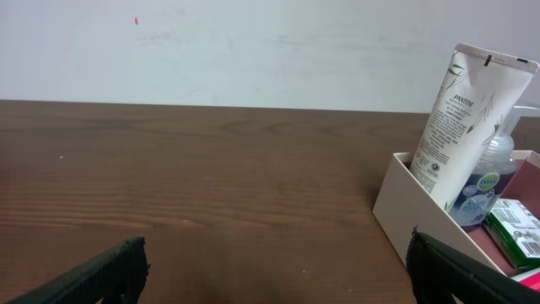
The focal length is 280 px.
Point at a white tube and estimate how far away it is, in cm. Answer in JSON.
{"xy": [488, 77], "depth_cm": 21.4}
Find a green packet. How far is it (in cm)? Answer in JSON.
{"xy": [510, 223], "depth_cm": 31.1}
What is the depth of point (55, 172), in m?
0.381
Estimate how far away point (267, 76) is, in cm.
57.8
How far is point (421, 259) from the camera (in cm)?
8.6
